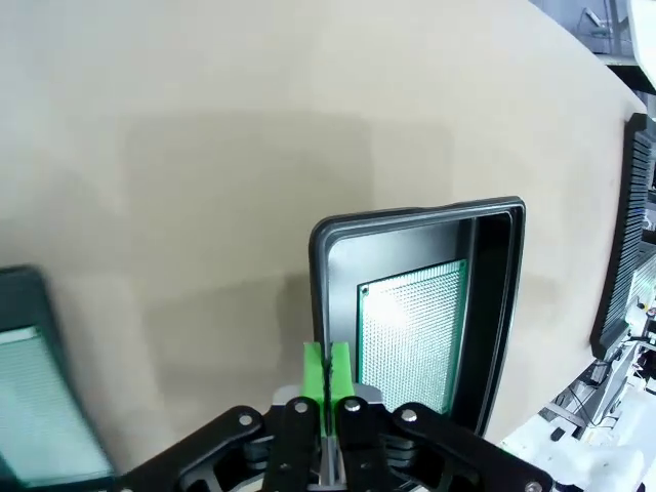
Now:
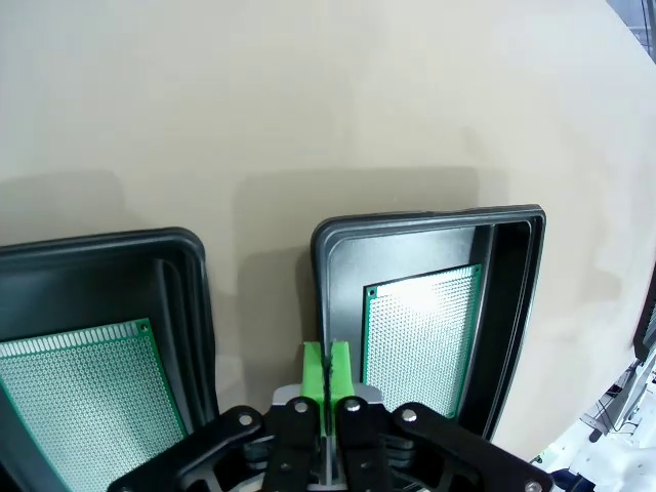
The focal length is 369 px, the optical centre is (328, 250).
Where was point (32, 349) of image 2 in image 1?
out of view
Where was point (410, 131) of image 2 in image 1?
[242, 162]
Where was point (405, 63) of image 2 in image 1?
[234, 99]
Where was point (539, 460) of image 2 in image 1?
hidden
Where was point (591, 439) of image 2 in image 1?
[553, 437]
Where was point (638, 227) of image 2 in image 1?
[578, 226]
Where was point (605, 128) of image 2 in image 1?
[517, 129]
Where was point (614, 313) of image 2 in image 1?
[555, 314]
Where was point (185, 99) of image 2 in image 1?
[46, 162]
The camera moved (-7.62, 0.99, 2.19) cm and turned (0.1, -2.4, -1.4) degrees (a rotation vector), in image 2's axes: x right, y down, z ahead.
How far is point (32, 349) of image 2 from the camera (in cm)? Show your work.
Same point in image 1: out of view, so can't triangulate
Estimated depth ≈ 11.0 cm
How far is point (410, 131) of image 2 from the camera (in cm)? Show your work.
Same point in image 1: (242, 162)
Lens distortion: small
With the camera's turn undone = (242, 162) rotated by (-0.1, 2.4, 1.4) degrees = (260, 162)
Shift in x = 260 - 410 = -150 px
Pixels from centre = 260 - 328 = -68 px
Depth = (focal length · move right - pixels from centre · move ahead) / shift = (369 · (-7.62) - (-68) · 2.19) / (-150) = (-2811.78 - (-148.92)) / (-150) = -2662.86 / (-150) = 17.8 cm
